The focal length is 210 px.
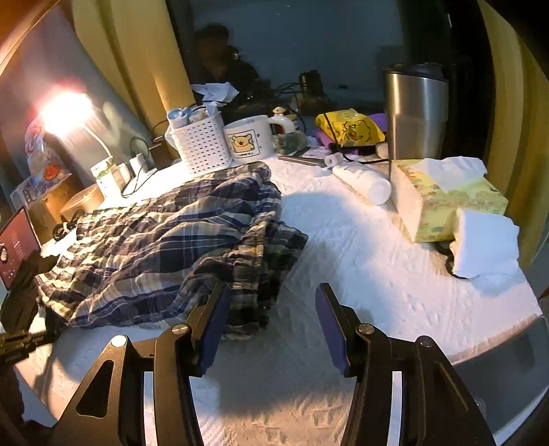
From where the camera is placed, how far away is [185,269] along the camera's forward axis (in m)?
0.145

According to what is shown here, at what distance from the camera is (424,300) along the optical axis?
4.98 inches

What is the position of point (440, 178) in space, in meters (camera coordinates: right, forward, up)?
(0.148, 0.138, 0.049)

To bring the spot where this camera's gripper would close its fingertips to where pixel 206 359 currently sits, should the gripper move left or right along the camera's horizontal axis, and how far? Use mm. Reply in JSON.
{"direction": "left", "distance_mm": 27}

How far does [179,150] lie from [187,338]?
15.78 inches

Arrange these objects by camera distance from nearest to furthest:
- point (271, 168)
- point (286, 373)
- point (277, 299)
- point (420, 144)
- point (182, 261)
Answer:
1. point (286, 373)
2. point (182, 261)
3. point (277, 299)
4. point (420, 144)
5. point (271, 168)

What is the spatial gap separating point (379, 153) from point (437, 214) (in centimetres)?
20.6

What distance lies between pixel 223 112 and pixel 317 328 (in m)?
0.499

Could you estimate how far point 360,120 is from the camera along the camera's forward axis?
29.9 centimetres

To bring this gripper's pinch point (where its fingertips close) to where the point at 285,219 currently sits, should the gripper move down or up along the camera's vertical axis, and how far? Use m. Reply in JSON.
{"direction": "up", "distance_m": 0.054}

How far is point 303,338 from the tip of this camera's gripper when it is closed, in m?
0.043

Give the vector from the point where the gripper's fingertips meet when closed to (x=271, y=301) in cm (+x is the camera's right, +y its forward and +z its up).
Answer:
(-0.2, 3.0, -1.6)

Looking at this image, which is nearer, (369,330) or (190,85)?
(369,330)

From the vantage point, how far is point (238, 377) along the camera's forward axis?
0.121m

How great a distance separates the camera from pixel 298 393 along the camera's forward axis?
106 millimetres

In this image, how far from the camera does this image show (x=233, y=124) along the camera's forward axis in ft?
1.362

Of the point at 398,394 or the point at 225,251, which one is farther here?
the point at 225,251

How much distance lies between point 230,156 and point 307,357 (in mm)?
392

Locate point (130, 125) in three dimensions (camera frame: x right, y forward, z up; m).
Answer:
(-0.345, 0.373, 0.264)

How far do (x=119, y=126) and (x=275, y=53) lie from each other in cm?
47.4

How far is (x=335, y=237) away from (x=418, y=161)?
127 millimetres

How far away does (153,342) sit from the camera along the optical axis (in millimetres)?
67

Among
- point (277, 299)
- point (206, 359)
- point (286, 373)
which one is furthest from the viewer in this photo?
point (277, 299)

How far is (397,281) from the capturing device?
0.148 m

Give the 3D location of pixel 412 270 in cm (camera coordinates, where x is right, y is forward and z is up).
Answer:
(11.9, 15.0, -3.1)

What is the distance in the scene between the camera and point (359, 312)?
139mm

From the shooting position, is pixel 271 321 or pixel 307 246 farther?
pixel 307 246
